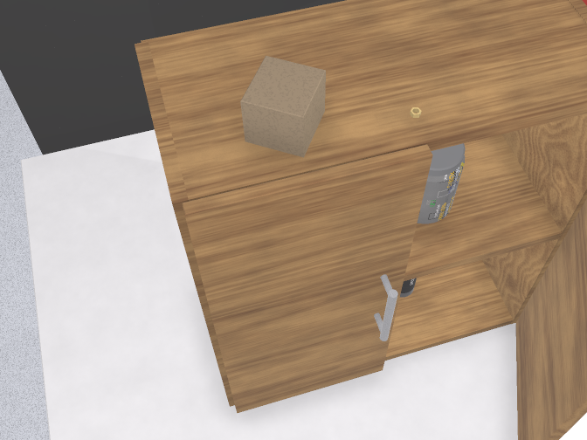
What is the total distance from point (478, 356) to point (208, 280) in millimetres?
572

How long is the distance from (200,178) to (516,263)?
616 millimetres

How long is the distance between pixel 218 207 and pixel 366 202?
0.504 ft

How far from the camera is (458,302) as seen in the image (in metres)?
1.15

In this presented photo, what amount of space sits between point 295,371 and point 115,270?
15.94 inches

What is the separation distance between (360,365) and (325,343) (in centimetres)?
13.3

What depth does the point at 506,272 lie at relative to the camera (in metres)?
1.11

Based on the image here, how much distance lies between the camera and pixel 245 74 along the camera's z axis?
2.335 feet

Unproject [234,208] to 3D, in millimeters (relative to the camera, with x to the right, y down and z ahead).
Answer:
(-54, -11, 628)

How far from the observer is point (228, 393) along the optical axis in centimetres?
102.3

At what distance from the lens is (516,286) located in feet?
3.55

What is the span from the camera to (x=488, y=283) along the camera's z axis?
3.821 feet

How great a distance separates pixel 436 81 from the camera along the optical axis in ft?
2.30

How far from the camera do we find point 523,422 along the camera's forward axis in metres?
1.01

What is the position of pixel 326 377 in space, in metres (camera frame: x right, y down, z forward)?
(0.050, 0.240, 1.047)

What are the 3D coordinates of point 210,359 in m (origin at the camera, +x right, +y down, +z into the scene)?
(-0.134, 0.225, 1.114)

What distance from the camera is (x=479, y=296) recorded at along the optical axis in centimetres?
115.1
